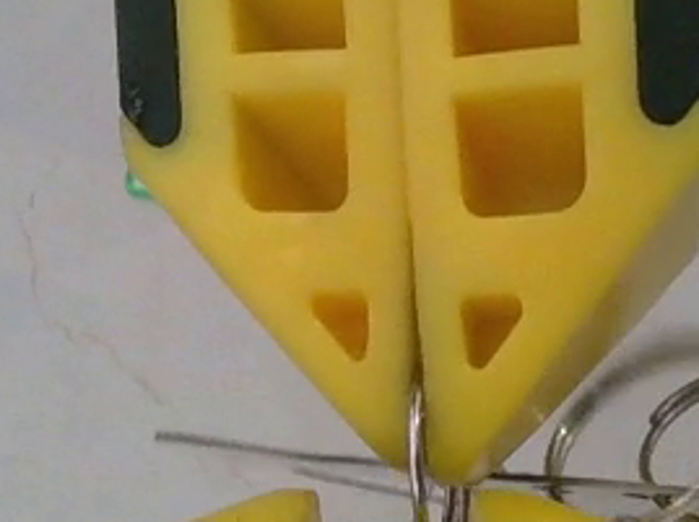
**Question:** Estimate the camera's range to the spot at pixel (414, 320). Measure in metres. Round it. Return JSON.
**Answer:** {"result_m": 0.09}

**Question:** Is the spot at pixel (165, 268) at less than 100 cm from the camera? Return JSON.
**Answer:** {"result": true}

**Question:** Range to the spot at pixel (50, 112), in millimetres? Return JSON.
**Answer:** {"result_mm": 510}

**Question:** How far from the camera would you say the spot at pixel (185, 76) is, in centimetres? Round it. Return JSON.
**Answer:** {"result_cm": 9}

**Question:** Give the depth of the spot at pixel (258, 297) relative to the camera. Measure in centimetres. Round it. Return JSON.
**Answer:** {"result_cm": 9}

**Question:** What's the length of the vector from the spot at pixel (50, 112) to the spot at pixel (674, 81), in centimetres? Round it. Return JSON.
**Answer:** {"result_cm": 47}

